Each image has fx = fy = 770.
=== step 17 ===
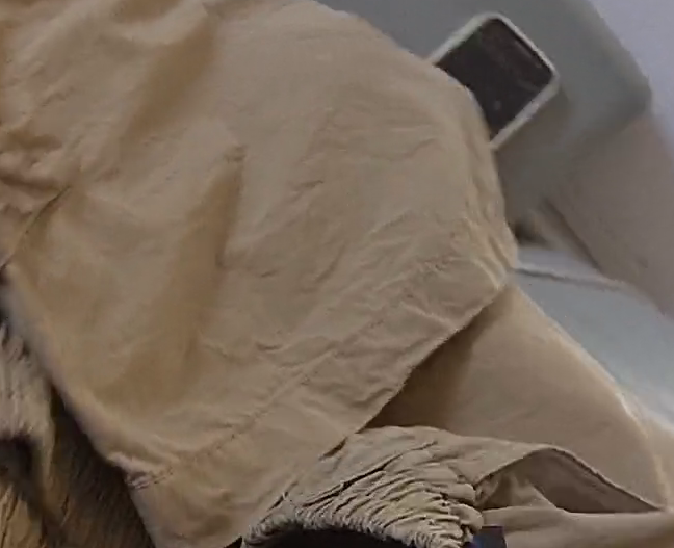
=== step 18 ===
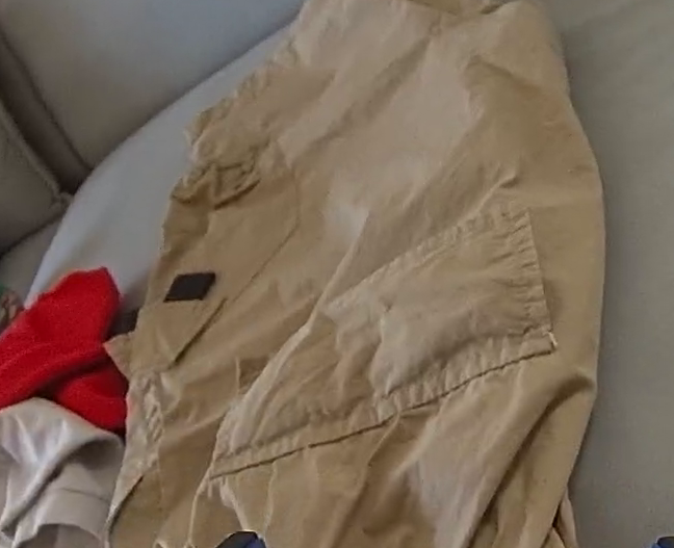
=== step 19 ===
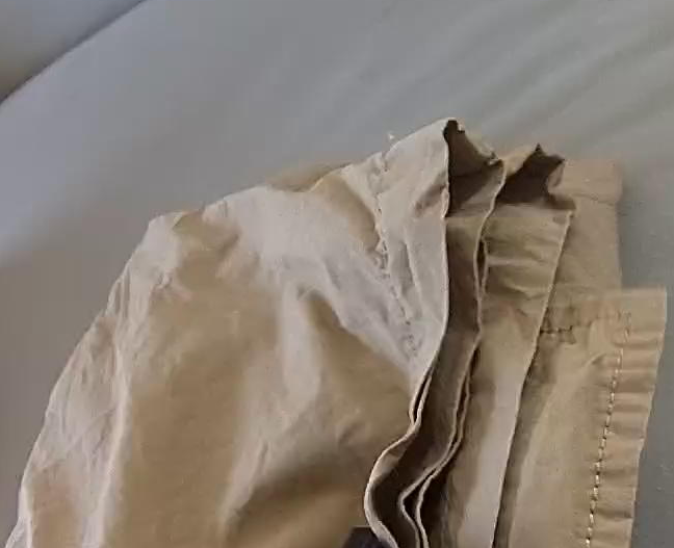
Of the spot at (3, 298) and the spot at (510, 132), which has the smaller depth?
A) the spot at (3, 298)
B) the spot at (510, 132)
B
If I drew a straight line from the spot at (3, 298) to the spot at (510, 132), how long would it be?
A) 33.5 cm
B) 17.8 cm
A
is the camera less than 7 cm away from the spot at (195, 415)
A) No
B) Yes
A
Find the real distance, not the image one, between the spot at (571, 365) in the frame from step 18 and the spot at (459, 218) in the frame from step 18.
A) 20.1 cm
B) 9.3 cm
B
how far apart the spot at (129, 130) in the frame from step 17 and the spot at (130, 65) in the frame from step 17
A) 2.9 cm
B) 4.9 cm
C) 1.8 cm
A
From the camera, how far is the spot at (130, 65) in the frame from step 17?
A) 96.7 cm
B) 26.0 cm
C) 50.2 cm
B
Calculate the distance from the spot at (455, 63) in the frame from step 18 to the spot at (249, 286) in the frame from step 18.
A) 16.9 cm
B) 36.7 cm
A
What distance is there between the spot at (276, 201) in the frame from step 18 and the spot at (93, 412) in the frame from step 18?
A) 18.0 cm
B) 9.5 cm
A
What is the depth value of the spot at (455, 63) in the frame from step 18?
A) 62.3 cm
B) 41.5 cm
B
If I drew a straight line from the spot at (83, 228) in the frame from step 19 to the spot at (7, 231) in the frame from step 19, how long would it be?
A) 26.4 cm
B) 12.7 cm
B
